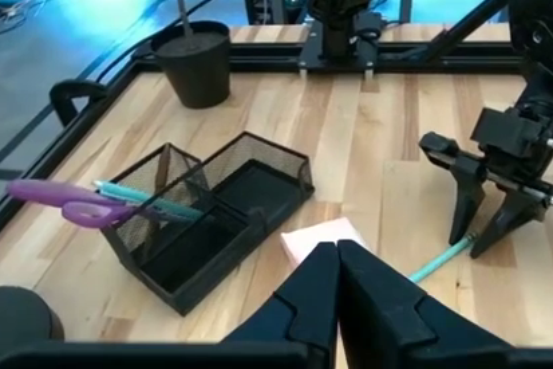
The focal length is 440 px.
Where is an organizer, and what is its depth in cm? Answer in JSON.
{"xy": [247, 188], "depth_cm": 52.6}
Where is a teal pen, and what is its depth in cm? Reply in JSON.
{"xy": [463, 243], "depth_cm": 43.9}
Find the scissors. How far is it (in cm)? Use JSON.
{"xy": [91, 209], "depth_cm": 35.7}
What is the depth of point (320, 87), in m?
0.689
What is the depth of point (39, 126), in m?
2.235
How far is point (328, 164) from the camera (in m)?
0.553
